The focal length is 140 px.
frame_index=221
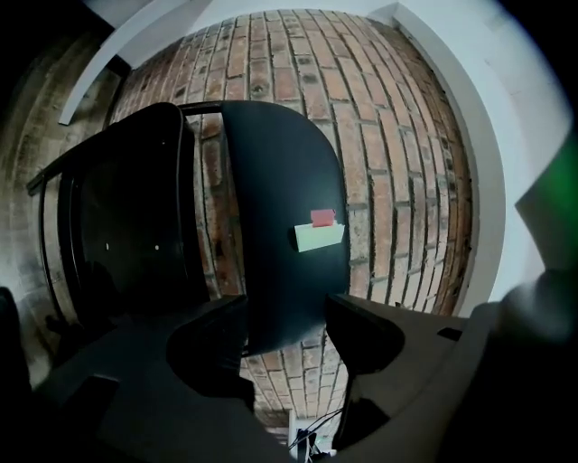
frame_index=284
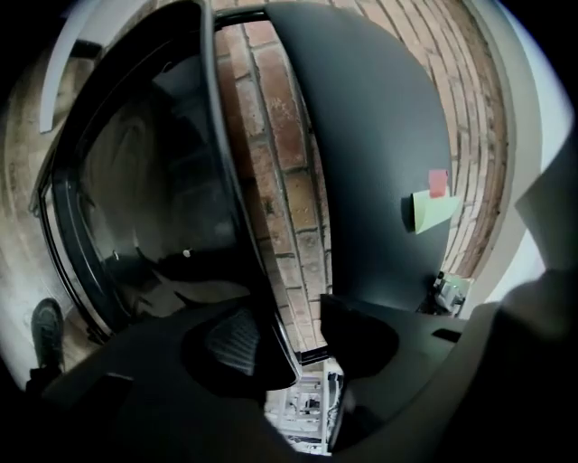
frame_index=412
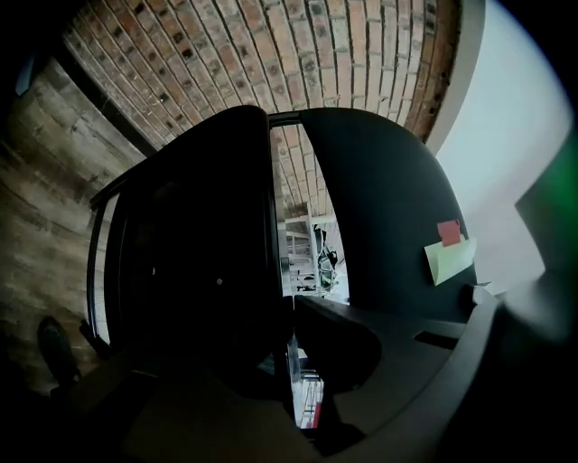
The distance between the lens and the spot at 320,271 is 124.3 centimeters.
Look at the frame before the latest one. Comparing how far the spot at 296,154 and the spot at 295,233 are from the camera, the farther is the spot at 295,233.
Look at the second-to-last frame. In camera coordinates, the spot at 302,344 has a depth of 56.9 centimeters.
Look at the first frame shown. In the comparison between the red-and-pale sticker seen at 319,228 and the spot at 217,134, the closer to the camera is the red-and-pale sticker seen at 319,228.
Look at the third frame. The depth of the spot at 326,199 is 97.0 centimeters.
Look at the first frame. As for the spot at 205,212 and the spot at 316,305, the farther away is the spot at 205,212.
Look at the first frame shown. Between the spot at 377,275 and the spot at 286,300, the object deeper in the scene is the spot at 377,275.
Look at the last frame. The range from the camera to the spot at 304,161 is 65.0 centimeters.
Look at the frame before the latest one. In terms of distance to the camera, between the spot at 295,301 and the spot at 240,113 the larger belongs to the spot at 295,301.
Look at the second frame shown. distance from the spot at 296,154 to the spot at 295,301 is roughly 38.5 centimeters
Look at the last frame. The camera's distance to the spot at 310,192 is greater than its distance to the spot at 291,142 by 34.2 centimeters.
